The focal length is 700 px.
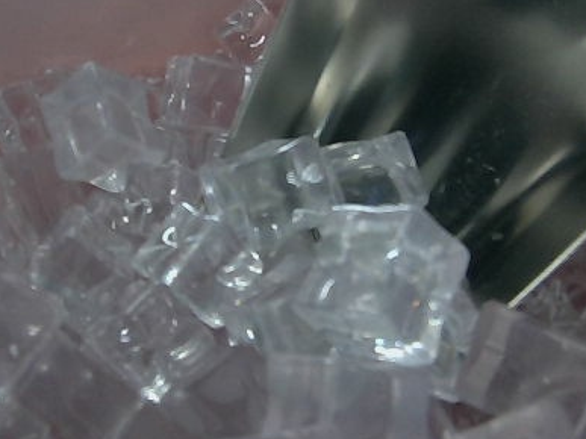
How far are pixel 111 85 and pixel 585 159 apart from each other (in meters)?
0.126

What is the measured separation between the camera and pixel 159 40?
225 millimetres

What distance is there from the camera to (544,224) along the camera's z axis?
0.170m

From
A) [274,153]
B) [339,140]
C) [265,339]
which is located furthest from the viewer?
[339,140]

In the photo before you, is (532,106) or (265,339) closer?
(265,339)

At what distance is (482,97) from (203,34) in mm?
100

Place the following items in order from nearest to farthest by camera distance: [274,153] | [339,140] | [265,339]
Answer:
1. [265,339]
2. [274,153]
3. [339,140]

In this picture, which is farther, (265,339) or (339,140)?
(339,140)

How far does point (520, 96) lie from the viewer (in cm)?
16.8

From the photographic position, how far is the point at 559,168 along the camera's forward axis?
0.168 metres

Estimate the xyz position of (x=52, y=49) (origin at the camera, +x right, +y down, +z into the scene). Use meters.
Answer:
(-0.071, -0.050, 0.204)

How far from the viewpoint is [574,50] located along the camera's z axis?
16.4cm

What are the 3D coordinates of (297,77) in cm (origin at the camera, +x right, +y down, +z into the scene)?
(0.1, -3.6, 17.9)

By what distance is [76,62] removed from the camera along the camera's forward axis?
0.692 feet

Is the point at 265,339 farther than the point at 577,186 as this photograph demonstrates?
No

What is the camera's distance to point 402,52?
0.175 meters

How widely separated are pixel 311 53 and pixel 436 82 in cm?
3.1

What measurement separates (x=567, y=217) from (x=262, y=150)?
2.84 inches

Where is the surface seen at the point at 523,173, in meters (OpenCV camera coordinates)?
(0.054, -0.011, 0.170)

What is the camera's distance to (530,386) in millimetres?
135

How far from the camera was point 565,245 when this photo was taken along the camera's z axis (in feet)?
0.550
